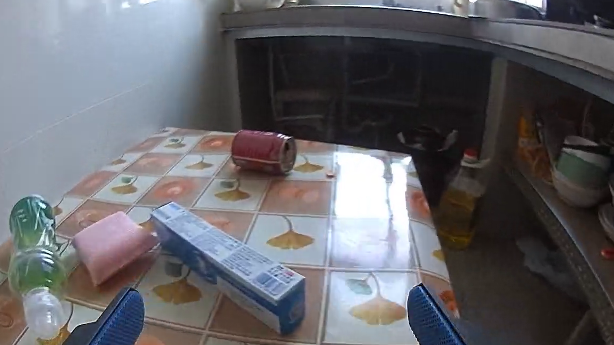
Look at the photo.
The estimated width of the red can seen at 263,151 is 64 millimeters.
At its longest, the red can seen at 263,151 measures roughly 107 millimeters.
The range from the camera to the bottle seen at 35,272 is 258 millimeters.
